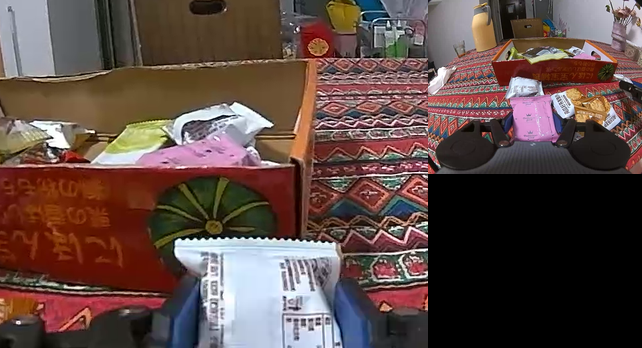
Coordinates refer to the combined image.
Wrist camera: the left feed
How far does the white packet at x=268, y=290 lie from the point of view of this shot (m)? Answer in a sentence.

The camera is separated from the white packet at x=268, y=290 by 0.125 m.

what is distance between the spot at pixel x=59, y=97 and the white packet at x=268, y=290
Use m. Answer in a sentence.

The segment joining the spot at pixel x=59, y=97 and the white packet at x=268, y=290 has a length of 0.386 m.

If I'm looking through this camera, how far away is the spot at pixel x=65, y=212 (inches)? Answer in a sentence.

In camera coordinates, the spot at pixel x=65, y=212 has a depth of 9.1 in.

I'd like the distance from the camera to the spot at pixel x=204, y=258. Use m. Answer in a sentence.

Looking through the camera, the spot at pixel x=204, y=258 is about 0.133 m away.

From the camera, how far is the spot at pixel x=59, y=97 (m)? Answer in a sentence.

Seen from the camera, the spot at pixel x=59, y=97 lies at a depth of 0.460 m.

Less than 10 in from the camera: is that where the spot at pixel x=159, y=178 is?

yes

